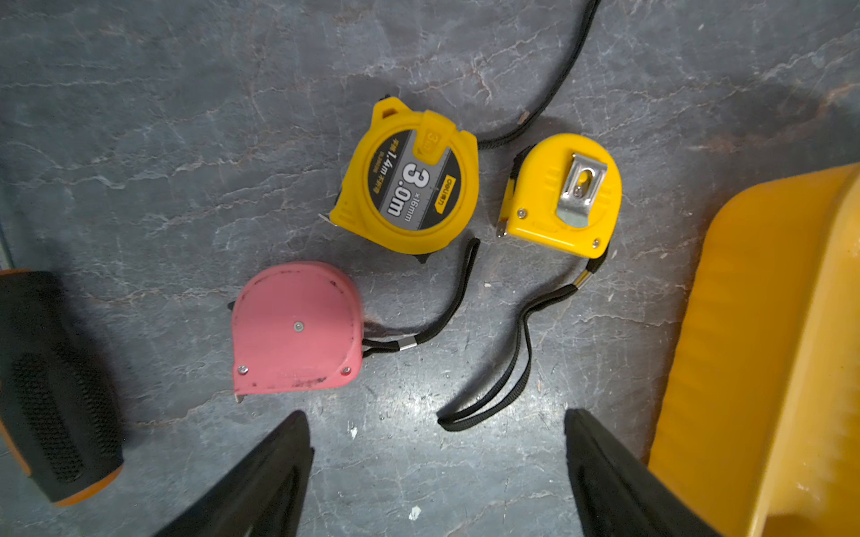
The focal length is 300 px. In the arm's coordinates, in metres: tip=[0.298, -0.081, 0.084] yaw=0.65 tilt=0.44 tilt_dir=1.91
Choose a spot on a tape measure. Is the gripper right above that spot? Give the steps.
Tape measure: pixel (407, 200)
Going straight down, the gripper lands at: (415, 349)
Gap right in the picture ≈ -0.006 m
Gap up in the picture ≈ 0.073 m
Picture right, in the arm's axes = (cos(yaw), sin(yaw)) = (cos(0.65), sin(0.65)) = (0.796, 0.605)
Picture up, in the arm's axes = (-sin(yaw), cos(yaw)) = (-0.605, 0.796)
Move = gap right × picture right + gap up × picture up = -0.006 × (0.796, 0.605) + 0.073 × (-0.605, 0.796) = (-0.049, 0.054) m
Target = tip + move = (0.298, -0.081) + (-0.049, 0.054) = (0.249, -0.027) m
Length of the move = √((-0.049)² + 0.054²) = 0.073 m
Lined up (within 0.02 m)? 0.073 ≥ 0.02, so no
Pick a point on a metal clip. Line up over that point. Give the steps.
Metal clip: pixel (578, 196)
Going straight down, the gripper lands at: (415, 349)
Gap right in the picture ≈ 0.079 m
Gap up in the picture ≈ 0.077 m
Picture right, in the arm's axes = (cos(yaw), sin(yaw)) = (cos(0.65), sin(0.65)) = (0.796, 0.605)
Picture up, in the arm's axes = (-sin(yaw), cos(yaw)) = (-0.605, 0.796)
Move = gap right × picture right + gap up × picture up = 0.079 × (0.796, 0.605) + 0.077 × (-0.605, 0.796) = (0.016, 0.109) m
Target = tip + move = (0.298, -0.081) + (0.016, 0.109) = (0.314, 0.028) m
Length of the move = √(0.016² + 0.109²) = 0.110 m
Lined up before moving (within 0.02 m)? 0.110 ≥ 0.02, so no
